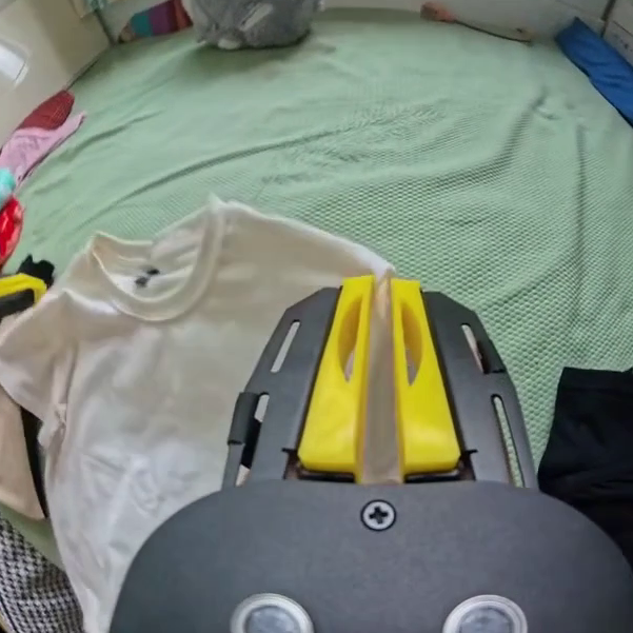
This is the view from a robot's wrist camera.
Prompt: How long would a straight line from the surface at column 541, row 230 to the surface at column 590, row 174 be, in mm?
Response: approximately 208 millimeters

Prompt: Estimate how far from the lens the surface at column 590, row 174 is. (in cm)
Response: approximately 30.6 centimeters

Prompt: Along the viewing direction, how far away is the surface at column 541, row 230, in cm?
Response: approximately 28.8 centimeters

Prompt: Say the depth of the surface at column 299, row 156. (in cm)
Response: approximately 39.7 centimeters

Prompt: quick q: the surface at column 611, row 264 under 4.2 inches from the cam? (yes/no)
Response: no

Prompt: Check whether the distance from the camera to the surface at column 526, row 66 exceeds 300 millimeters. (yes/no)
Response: yes

